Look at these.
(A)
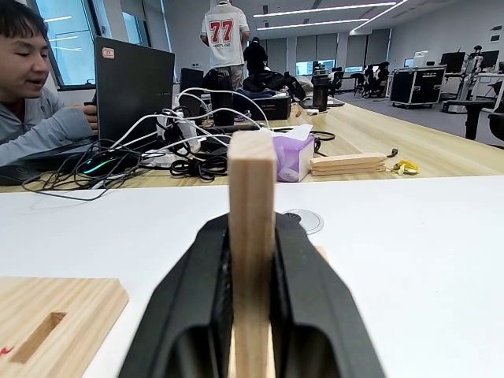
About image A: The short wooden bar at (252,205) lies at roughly 6.6 centimetres from the camera.
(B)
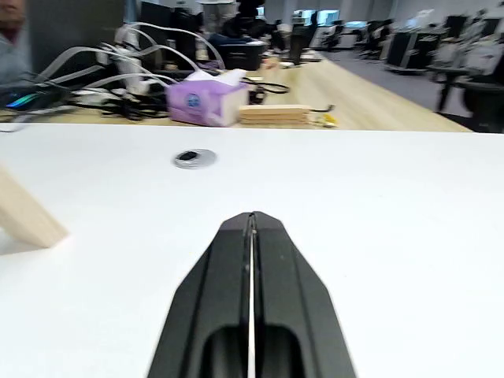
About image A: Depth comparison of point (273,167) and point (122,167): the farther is point (122,167).
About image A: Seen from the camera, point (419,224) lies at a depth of 23.5 centimetres.
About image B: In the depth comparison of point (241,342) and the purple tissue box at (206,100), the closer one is point (241,342).
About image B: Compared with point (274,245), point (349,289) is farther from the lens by 8.9 centimetres.
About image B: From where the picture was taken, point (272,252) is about 7.0 centimetres away.
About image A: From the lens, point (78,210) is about 30.6 centimetres away.
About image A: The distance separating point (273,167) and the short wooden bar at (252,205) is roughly 1.2 centimetres.
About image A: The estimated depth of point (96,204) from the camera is 31.8 centimetres.
